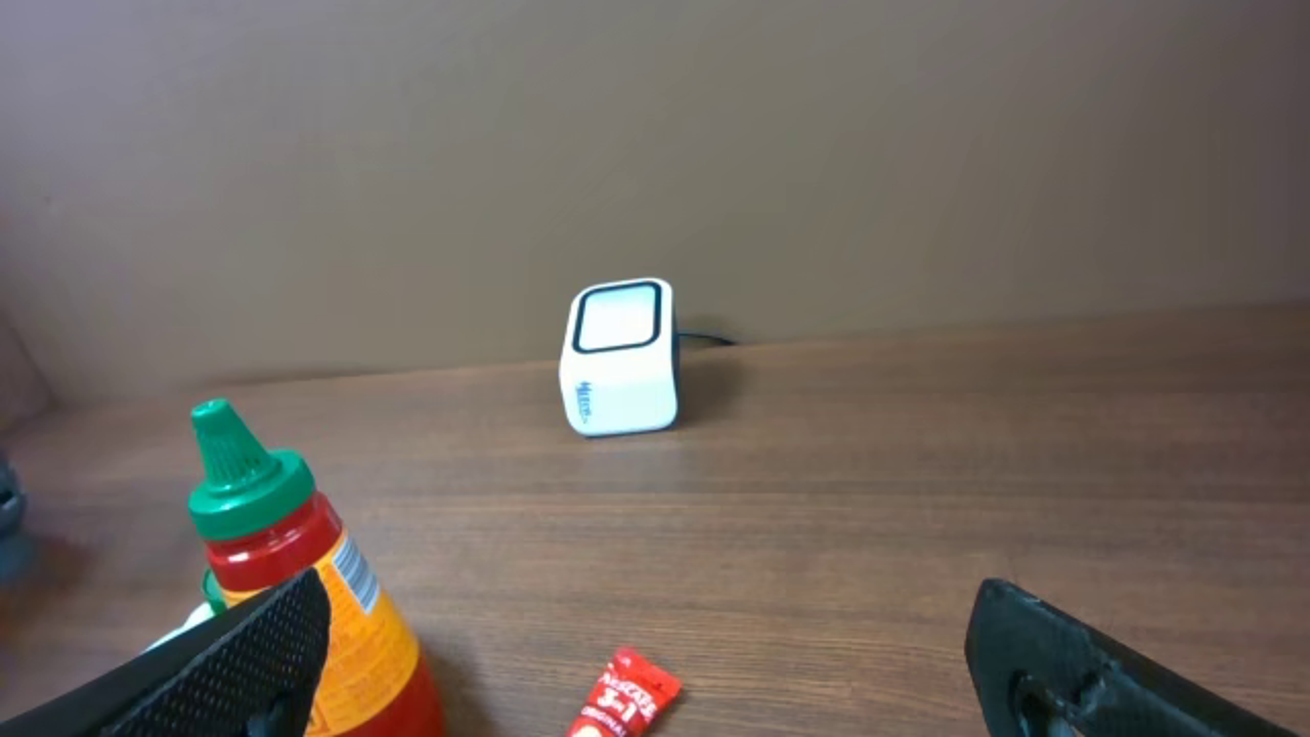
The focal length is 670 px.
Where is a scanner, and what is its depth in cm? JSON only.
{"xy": [619, 357], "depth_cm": 50.9}
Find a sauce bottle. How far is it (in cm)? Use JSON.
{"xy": [371, 652], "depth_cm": 25.6}
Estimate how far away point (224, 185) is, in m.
0.69
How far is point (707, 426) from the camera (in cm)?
51.1
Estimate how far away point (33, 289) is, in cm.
82.0
